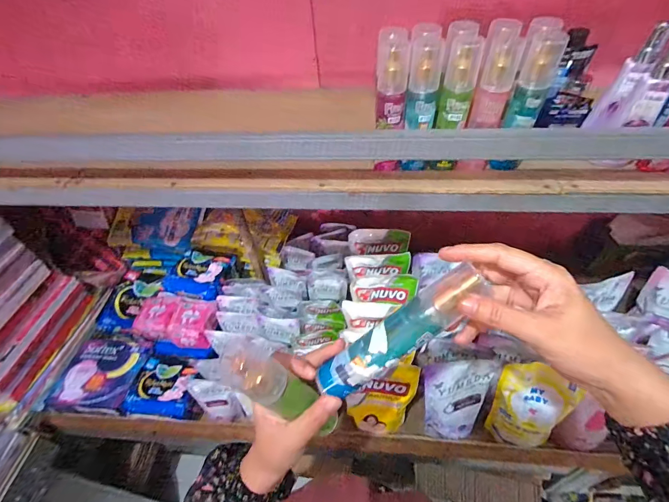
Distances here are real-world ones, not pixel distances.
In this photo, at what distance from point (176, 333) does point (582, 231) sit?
93.3 centimetres

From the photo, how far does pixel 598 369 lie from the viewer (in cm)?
22.7

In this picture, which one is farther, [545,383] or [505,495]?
[505,495]

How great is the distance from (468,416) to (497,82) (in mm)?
521

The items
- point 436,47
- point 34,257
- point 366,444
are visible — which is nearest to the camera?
point 436,47

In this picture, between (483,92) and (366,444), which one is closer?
(483,92)

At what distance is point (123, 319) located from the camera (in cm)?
75.3

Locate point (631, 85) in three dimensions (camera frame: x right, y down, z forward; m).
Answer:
(0.360, -0.201, 0.415)

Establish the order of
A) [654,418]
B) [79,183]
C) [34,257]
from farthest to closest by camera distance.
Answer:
[34,257] → [79,183] → [654,418]

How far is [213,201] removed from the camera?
510mm

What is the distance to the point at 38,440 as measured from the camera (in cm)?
67.8

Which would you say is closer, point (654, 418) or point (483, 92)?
point (654, 418)

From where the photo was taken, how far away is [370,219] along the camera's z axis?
0.921 meters

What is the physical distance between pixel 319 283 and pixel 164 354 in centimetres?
34.9

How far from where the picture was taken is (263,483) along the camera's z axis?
32.2 centimetres

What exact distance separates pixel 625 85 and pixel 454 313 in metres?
0.397

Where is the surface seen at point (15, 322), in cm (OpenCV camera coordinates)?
(-60.9, 13.7, 65.5)

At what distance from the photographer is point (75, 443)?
0.747 metres

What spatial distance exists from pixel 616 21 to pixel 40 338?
3.974 ft

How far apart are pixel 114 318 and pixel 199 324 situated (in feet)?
0.817

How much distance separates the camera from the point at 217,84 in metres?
0.698

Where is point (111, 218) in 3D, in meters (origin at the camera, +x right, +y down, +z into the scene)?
(-0.529, -0.077, 0.813)

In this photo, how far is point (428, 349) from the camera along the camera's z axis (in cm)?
58.5
